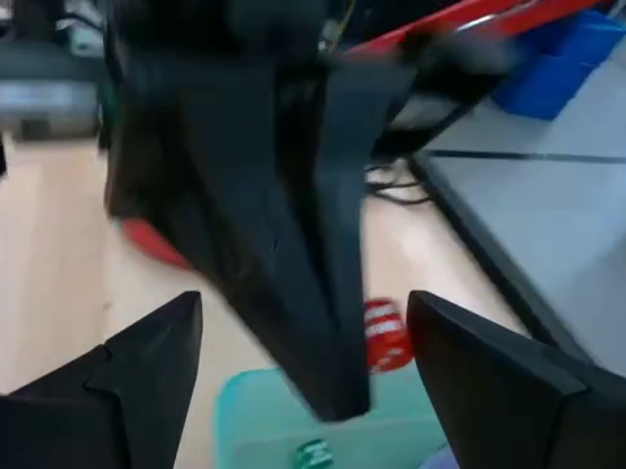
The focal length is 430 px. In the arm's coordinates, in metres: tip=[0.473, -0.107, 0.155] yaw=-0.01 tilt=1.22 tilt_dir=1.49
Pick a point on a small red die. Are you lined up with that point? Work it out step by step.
Small red die: at (384, 331)
Spot straight below the gripper: (307, 309)
Gap right in the picture ≈ 0.019 m
Gap up in the picture ≈ -0.006 m
Picture right, in the arm's axes = (cos(yaw), sin(yaw)) = (cos(-0.01), sin(-0.01)) = (1.000, -0.010)
Picture up, in the arm's axes = (-sin(yaw), cos(yaw)) = (0.010, 1.000)
Move = gap right * picture right + gap up * picture up = 0.019 * (1.000, -0.010) + (-0.006) * (0.010, 1.000) = (0.019, -0.006) m
Goal = tip + move = (0.473, -0.107) + (0.019, -0.006) = (0.492, -0.113) m
Distance to move = sqrt(0.019^2 + (-0.006)^2) = 0.01992 m
Lined up (within 0.02 m)? 0.01992 < 0.02, so yes
